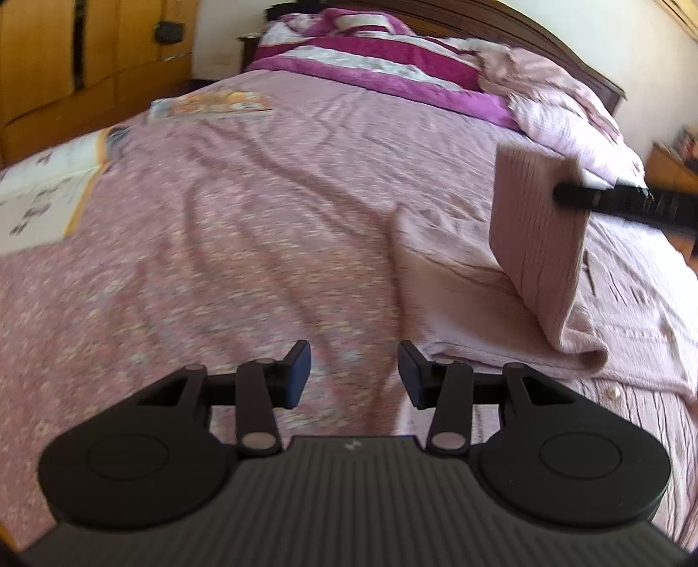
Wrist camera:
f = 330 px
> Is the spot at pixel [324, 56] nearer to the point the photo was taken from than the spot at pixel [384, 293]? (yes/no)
No.
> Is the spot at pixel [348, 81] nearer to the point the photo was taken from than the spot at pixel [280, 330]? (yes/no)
No.
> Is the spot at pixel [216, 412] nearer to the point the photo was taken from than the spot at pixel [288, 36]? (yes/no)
Yes.
